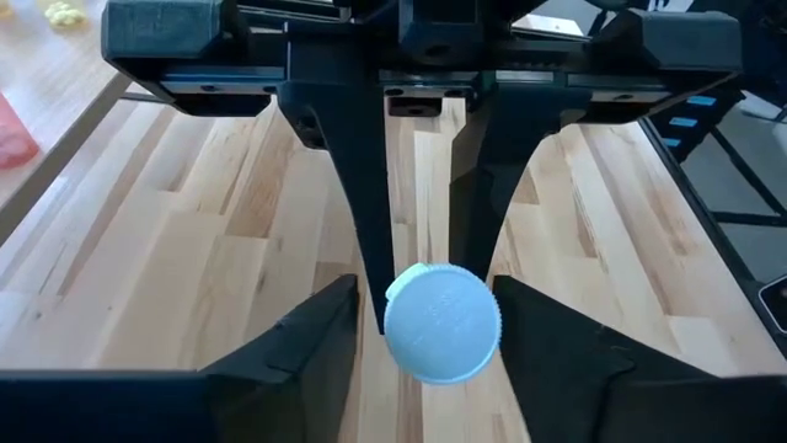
How far would my fingertips travel in a straight line to get to the white cap at x=440, y=324?
A: 24 mm B: 11 mm
Answer:
A: 24 mm
